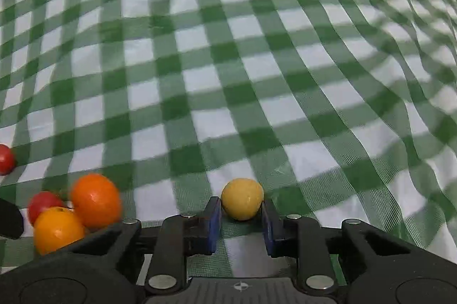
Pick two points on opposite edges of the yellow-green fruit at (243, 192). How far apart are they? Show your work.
Actual span ~ 2.4 cm
Endpoints: (233, 218), (249, 179)
Span in the image = sqrt((249 - 233)**2 + (218 - 179)**2) = 42 px
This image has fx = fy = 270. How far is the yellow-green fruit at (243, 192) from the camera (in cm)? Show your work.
Distance = focal length * actual span / span in the image = 270 * 2.4 / 42 = 15.4 cm
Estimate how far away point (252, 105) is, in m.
0.235
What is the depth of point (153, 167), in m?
0.199
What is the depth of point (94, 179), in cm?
16.1
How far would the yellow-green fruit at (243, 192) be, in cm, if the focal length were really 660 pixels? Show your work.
Distance = focal length * actual span / span in the image = 660 * 2.4 / 42 = 37.7 cm
